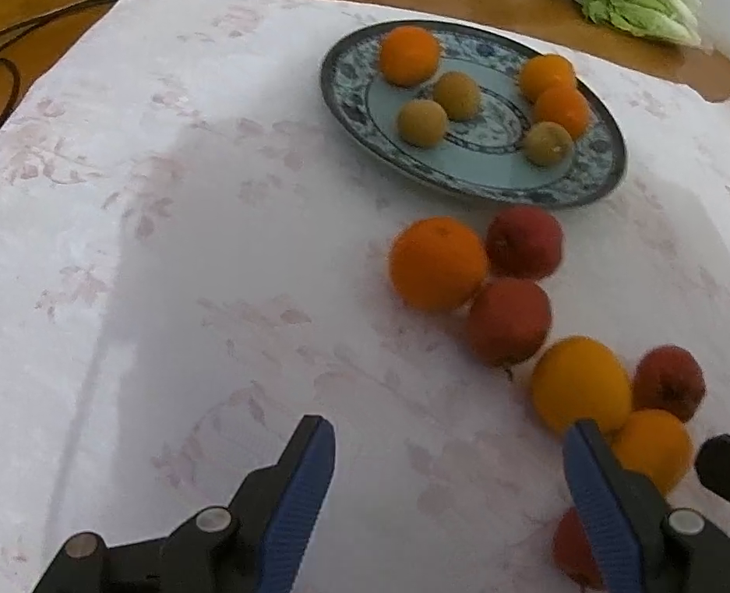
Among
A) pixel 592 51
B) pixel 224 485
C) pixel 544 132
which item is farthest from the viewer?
pixel 592 51

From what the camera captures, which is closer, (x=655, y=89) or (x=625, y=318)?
(x=625, y=318)

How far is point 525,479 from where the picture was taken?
0.489 ft

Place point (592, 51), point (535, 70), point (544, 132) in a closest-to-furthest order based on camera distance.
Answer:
1. point (544, 132)
2. point (535, 70)
3. point (592, 51)

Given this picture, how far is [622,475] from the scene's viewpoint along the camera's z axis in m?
0.082

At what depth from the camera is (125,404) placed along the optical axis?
0.481 feet

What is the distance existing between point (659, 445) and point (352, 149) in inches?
7.30

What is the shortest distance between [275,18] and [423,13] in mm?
123

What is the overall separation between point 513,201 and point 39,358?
207 mm

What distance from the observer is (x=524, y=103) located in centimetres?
26.7

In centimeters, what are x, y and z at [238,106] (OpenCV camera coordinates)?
(-7.0, -9.9, 23.4)

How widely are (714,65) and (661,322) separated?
1.701ft

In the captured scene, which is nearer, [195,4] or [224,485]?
[224,485]

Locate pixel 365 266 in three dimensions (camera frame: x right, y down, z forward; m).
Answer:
(0.000, -0.012, 0.189)

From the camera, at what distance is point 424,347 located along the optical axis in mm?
173

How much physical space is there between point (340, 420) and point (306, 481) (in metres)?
0.057

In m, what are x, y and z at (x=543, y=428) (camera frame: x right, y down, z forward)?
(0.064, 0.048, 0.160)

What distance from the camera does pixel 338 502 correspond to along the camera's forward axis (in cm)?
14.0

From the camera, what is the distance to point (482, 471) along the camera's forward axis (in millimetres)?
150

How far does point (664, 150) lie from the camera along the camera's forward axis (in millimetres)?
281

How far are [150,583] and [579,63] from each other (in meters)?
0.415

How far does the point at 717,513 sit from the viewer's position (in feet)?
0.472

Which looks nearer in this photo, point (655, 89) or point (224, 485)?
point (224, 485)
